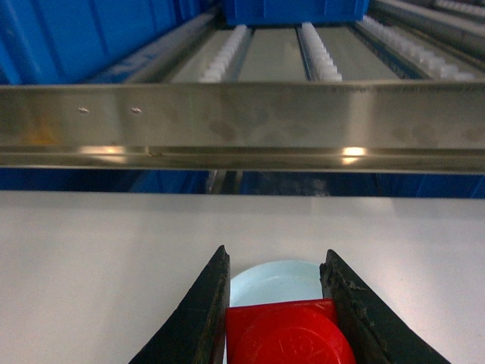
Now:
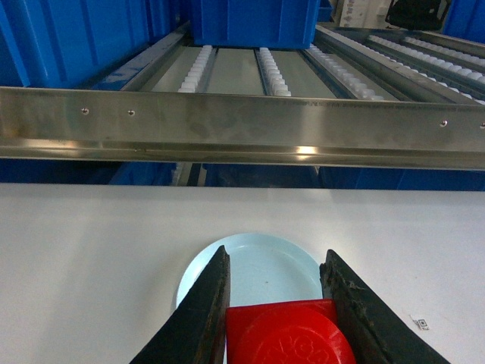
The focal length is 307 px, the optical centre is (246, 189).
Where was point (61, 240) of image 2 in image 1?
[68, 260]
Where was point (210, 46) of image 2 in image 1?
[244, 26]
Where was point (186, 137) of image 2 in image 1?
[206, 139]
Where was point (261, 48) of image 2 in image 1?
[304, 24]
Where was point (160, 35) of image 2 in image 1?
[189, 17]
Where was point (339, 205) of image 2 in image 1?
[404, 219]
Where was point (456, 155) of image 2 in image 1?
out of view
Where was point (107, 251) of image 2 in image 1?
[116, 276]
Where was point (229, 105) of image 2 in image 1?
[258, 97]
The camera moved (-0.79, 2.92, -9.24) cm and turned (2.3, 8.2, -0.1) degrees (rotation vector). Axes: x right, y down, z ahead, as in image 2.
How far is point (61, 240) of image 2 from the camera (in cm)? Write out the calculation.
Same point in image 1: (68, 260)
Lens distortion: small
With the camera's turn undone = (68, 260) rotated by (-2.3, -8.2, 0.1) degrees = (1, 281)
Disparity in x = 1 - 61 = -60 px
Pixels from centre = 1 - 246 = -245 px
Depth = (focal length × move right - pixels from centre × move ahead) / disparity = (307 × (-0.79) - (-245) × (-9.24)) / (-60) = (-242.53 - 2263.8) / (-60) = -2506.33 / (-60) = 41.8 cm
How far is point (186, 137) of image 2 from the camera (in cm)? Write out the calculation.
Same point in image 1: (206, 139)
Lens distortion: small
With the camera's turn undone = (206, 139) rotated by (-2.3, -8.2, 0.1) degrees = (161, 150)
Disparity in x = 161 - 186 = -25 px
Pixels from centre = 161 - 246 = -85 px
Depth = (focal length × move right - pixels from centre × move ahead) / disparity = (307 × (-0.79) - (-85) × (-9.24)) / (-25) = (-242.53 - 785.4) / (-25) = -1027.93 / (-25) = 41.1 cm
